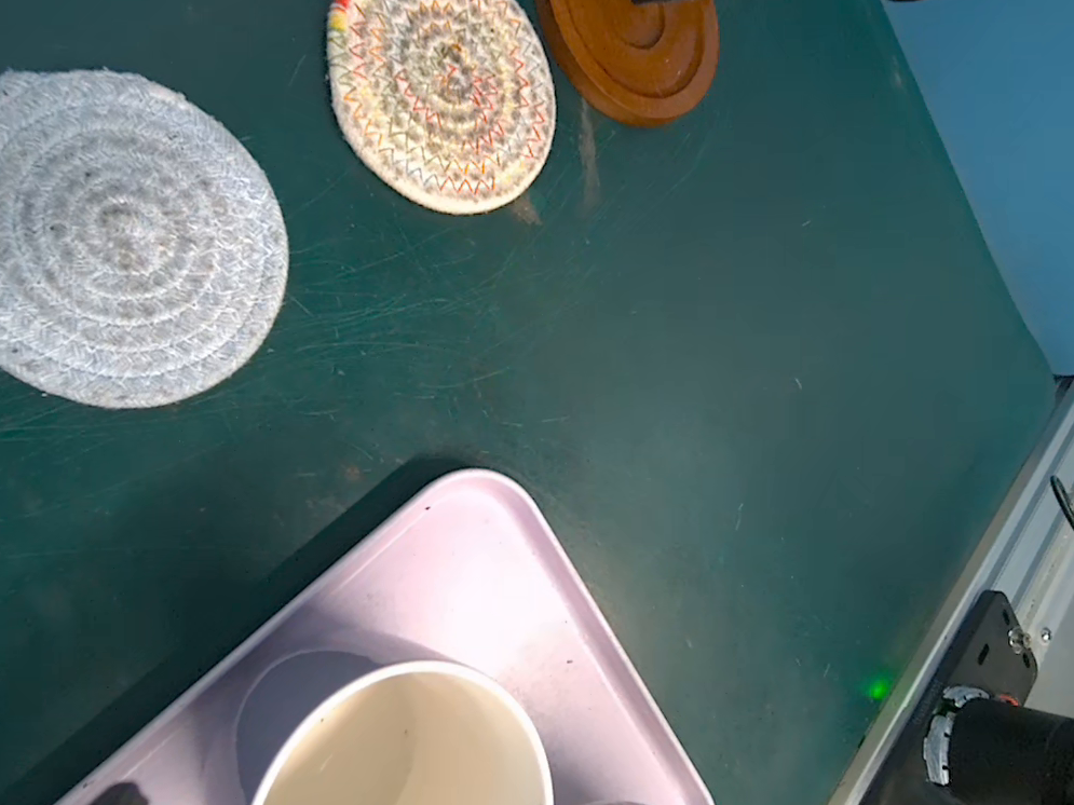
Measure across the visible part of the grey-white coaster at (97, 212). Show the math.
True span ~ 10.3 cm
Edges: (99, 71), (99, 406)
Span in pixels = 406 - 71 = 335 px
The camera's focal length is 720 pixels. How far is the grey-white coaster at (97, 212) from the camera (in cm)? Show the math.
Distance = focal length * true span / span in pixels = 720 * 10.3 / 335 = 22.1 cm
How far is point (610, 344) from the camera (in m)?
0.34
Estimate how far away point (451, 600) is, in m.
0.29
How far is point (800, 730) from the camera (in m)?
0.38
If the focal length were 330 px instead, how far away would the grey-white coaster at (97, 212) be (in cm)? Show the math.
Distance = focal length * true span / span in pixels = 330 * 10.3 / 335 = 10.1 cm
